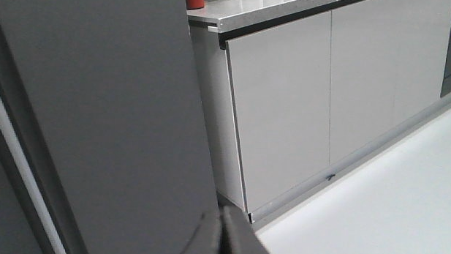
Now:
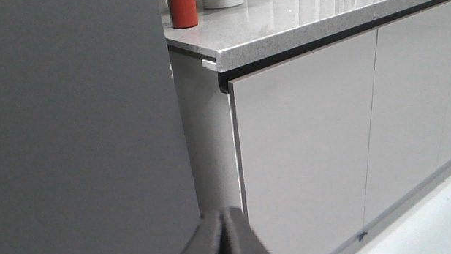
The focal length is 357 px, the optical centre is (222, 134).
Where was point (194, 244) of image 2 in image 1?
on the gripper
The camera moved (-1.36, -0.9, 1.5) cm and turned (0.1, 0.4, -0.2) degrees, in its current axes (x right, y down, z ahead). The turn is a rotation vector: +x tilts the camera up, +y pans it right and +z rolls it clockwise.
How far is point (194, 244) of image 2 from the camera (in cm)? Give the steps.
Match in image 1: it moves with the camera, so can't triangulate
Depth: about 9.0 cm
